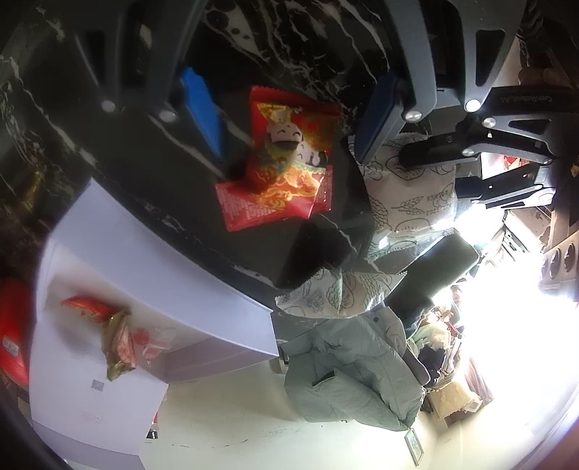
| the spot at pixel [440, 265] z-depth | 0.789 m |
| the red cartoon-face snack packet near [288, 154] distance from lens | 0.113 m |
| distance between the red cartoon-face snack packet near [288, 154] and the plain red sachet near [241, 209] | 0.052 m |
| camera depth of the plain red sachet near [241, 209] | 0.144 m |
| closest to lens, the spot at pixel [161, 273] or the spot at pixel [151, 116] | the spot at pixel [151, 116] |
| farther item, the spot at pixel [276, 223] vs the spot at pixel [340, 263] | the spot at pixel [340, 263] |
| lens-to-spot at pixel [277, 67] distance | 0.103 m |
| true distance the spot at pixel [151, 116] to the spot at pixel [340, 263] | 0.205 m |
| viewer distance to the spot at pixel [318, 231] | 0.186 m |
